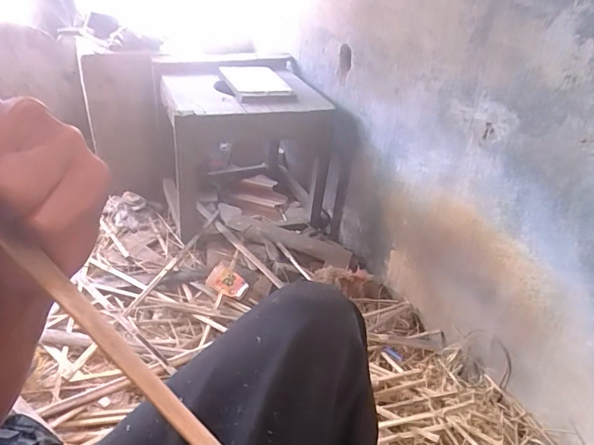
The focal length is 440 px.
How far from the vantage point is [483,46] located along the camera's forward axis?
2.467 ft

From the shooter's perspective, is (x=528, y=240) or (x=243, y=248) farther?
(x=243, y=248)

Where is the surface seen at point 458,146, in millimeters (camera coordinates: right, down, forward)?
(320, -151, 867)

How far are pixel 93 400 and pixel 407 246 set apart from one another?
77.0cm

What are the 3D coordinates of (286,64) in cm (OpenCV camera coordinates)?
(-3.9, -60.1, 165.8)

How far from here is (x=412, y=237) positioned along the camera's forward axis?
1.076 m

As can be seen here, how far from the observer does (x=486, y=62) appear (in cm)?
76.6

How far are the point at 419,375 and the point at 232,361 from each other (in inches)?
26.47

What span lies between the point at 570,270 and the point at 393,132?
524 millimetres

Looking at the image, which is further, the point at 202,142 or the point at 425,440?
the point at 202,142

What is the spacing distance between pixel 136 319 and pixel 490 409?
802 mm

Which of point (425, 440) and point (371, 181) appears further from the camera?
point (371, 181)

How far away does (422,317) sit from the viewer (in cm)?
106.9

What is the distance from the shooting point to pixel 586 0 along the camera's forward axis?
1.851 feet

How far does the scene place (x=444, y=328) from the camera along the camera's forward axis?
3.305ft

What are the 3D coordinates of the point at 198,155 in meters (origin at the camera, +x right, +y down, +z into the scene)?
(-0.308, -0.209, 1.369)

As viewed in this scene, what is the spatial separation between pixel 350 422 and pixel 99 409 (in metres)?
0.651

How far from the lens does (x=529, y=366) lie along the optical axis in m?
0.805

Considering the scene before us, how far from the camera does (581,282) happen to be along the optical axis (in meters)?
0.675

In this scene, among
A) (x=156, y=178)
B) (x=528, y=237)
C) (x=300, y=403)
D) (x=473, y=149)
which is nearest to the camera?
(x=300, y=403)

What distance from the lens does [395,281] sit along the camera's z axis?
1.147m

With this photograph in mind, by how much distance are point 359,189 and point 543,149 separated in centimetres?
63.2

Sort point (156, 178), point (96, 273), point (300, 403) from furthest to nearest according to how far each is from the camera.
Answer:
1. point (156, 178)
2. point (96, 273)
3. point (300, 403)
